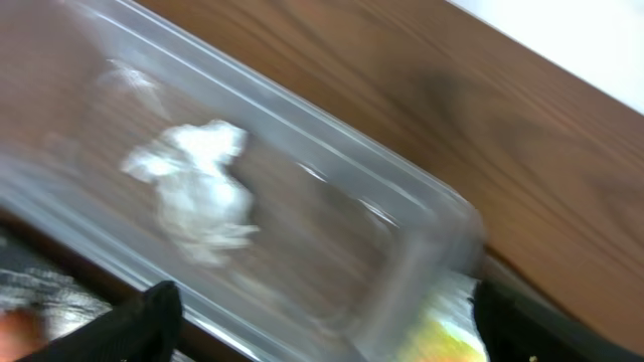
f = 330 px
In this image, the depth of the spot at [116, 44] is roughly 11.2 inches.
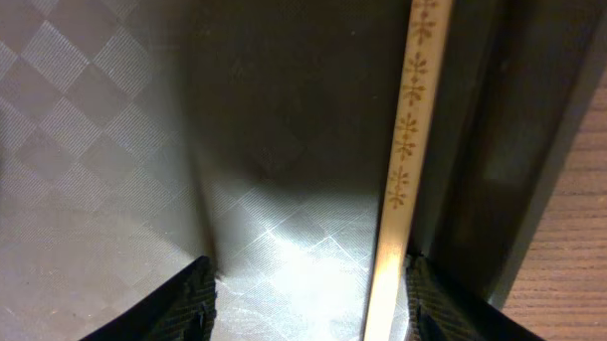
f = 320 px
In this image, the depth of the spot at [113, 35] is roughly 3.0 inches.
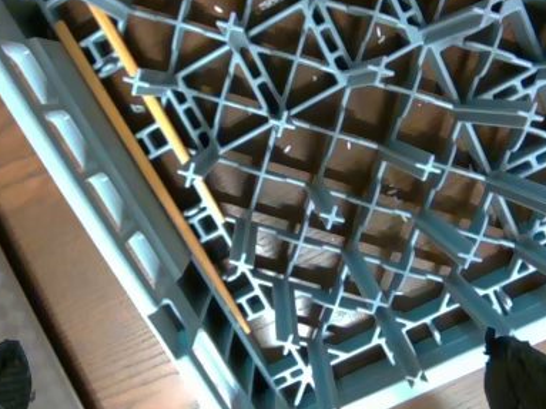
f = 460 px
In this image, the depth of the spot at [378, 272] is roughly 13.4 inches.
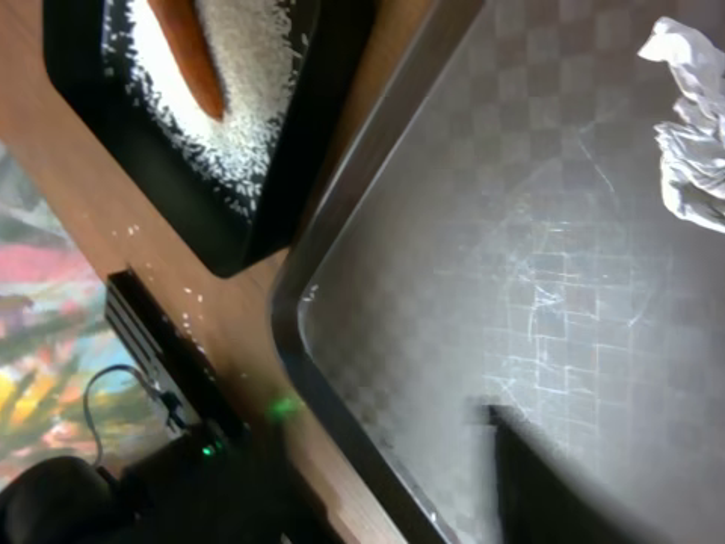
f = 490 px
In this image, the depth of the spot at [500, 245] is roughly 8.4 inches.
